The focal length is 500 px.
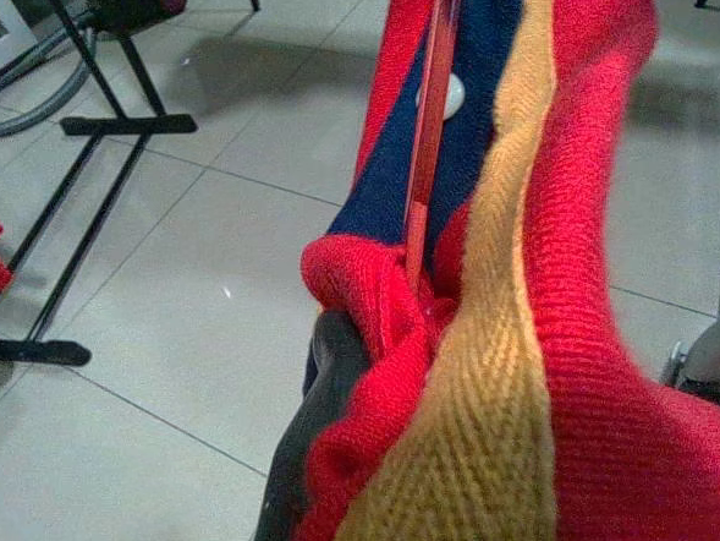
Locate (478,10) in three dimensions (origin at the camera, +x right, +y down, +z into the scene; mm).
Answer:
(23, -50, 96)

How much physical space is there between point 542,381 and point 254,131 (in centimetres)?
121.6

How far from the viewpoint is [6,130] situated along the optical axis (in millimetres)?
1245

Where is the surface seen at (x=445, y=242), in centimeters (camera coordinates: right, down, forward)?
(1.4, -0.4, 8.2)

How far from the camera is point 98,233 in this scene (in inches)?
41.18

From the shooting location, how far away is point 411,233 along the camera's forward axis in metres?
0.082

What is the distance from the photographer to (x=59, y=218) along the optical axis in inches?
42.41

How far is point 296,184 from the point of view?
107.4 cm

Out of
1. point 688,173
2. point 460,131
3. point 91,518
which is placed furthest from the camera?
point 688,173

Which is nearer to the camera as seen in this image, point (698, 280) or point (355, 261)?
point (355, 261)

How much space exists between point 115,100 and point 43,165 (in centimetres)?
23.2

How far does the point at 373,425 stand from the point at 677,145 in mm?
1221

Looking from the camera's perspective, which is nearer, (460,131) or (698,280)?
(460,131)

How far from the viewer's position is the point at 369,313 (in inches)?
2.74

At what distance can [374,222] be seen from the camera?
90 millimetres

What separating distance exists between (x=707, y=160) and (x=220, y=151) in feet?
3.435

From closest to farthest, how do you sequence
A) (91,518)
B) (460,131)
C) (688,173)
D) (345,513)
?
(345,513)
(460,131)
(91,518)
(688,173)

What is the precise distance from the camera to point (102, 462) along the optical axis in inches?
30.40

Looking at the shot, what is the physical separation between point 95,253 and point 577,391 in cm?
111.6

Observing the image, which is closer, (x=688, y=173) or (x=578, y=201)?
(x=578, y=201)

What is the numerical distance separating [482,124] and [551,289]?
0.043m

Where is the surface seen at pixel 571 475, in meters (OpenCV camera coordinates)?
(0.021, 0.020, 0.049)

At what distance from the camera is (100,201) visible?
1.097m
